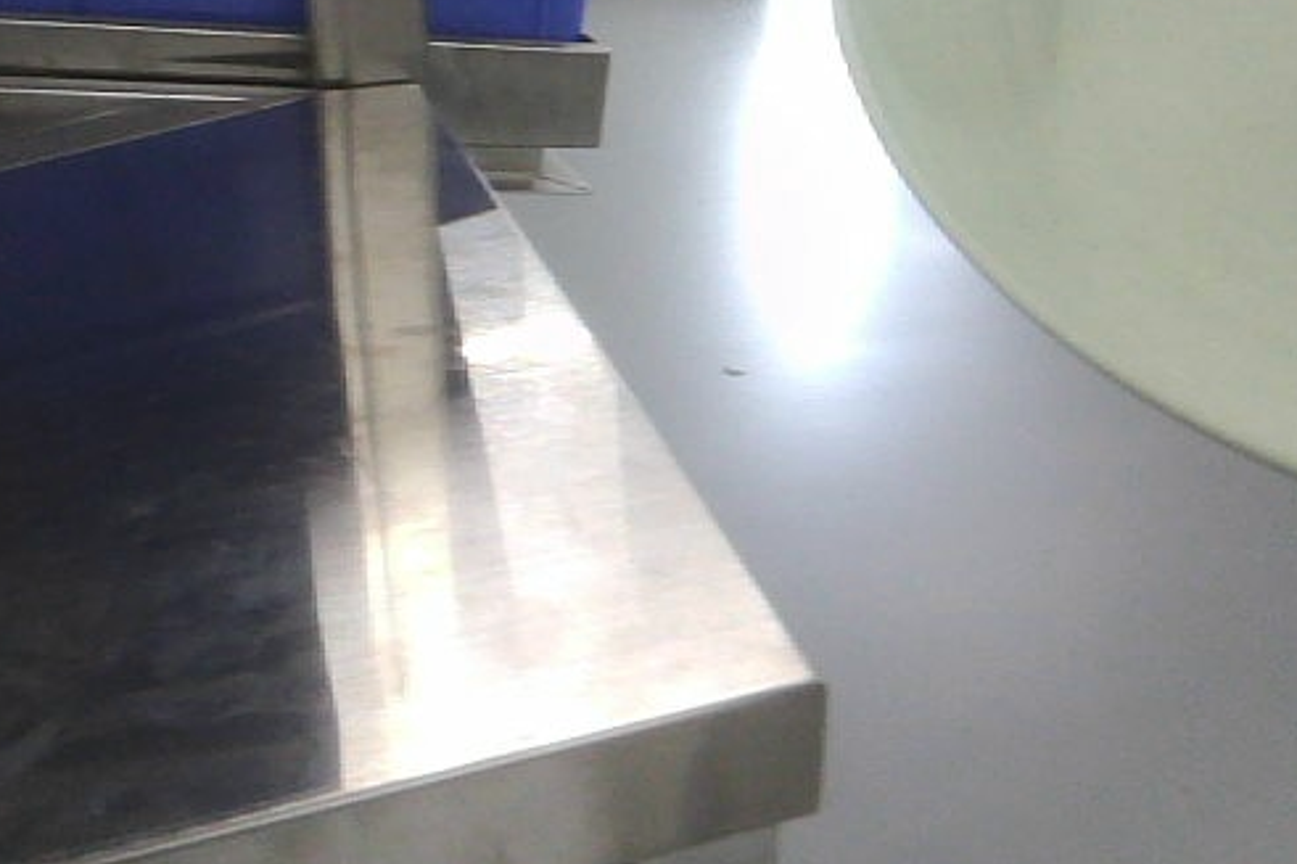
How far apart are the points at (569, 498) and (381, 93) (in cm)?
46.3
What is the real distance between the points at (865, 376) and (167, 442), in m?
1.71
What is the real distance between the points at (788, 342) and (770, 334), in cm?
6.5
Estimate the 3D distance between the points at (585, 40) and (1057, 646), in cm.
97.2
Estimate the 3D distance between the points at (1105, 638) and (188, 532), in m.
1.35
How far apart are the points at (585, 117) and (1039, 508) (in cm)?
109.0
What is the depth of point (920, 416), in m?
1.94
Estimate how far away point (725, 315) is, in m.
2.34
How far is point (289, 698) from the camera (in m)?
0.28
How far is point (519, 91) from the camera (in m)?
0.85
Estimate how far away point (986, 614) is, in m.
1.52
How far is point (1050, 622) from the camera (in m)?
1.51
